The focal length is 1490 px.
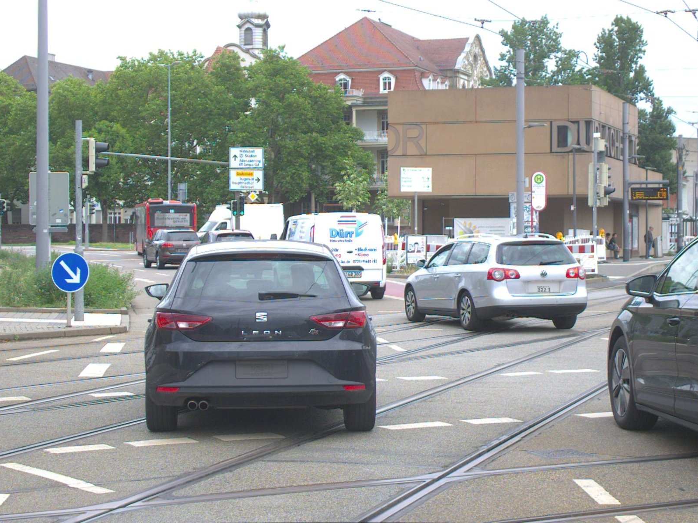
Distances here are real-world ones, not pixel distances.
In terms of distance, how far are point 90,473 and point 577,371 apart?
25.7 ft

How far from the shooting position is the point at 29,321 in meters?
24.8

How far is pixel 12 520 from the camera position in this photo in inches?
306

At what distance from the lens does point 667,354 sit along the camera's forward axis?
1049 centimetres

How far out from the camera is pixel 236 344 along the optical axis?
10248mm

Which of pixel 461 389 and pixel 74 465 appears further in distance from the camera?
pixel 461 389

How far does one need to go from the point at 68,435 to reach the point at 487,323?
490 inches

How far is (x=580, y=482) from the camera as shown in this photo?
9.19 meters

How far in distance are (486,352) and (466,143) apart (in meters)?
47.3

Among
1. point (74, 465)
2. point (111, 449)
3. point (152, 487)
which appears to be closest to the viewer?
point (152, 487)

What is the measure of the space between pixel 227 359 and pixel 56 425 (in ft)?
6.99

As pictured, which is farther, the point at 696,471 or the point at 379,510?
the point at 696,471

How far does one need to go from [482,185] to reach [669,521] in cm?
5755

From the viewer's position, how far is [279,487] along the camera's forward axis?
8.98 meters

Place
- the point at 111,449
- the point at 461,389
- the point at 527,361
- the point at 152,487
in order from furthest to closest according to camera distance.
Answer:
the point at 527,361 → the point at 461,389 → the point at 111,449 → the point at 152,487

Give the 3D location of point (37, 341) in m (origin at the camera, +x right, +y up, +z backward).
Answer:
(-4.24, -1.07, -20.30)

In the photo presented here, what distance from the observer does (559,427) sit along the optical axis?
1169 centimetres

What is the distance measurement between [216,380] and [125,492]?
1616 mm

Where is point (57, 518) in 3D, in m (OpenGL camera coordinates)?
(-1.54, -1.35, -7.90)

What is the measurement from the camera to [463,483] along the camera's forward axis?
358 inches

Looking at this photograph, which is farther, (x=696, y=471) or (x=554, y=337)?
(x=554, y=337)

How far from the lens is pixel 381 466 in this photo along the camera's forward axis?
9.79m

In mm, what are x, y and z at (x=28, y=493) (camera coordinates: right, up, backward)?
(-1877, -1350, -8731)
